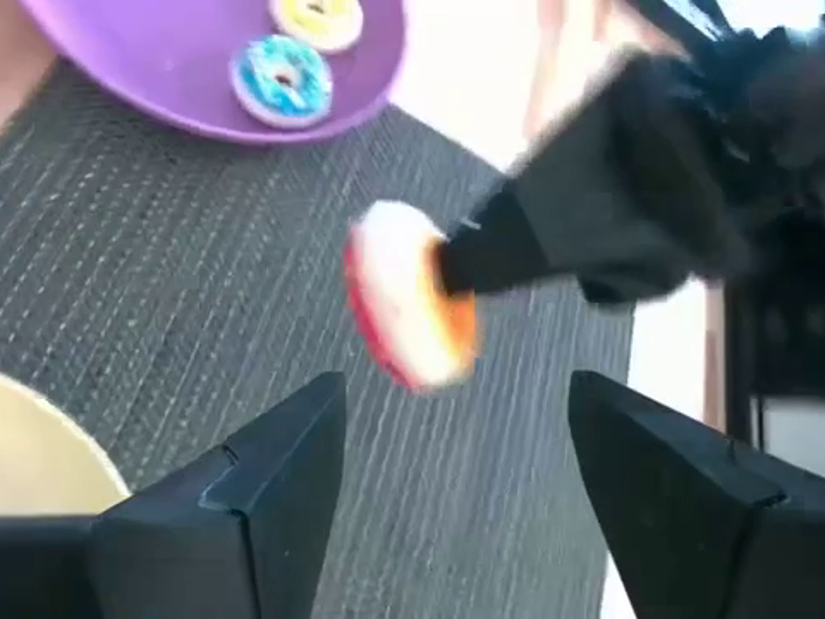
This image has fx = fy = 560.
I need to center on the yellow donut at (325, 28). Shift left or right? left
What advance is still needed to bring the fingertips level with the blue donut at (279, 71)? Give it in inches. 7.9 inches
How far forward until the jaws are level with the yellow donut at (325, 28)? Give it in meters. 0.240 meters
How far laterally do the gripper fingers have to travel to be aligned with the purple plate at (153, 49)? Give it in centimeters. left by 13.8 centimeters
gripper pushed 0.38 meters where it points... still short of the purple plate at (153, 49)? no
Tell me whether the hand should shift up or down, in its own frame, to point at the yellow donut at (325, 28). up
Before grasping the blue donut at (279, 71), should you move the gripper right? no
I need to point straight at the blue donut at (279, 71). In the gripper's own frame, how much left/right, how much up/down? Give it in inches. left by 3.1 inches, up by 2.7 inches
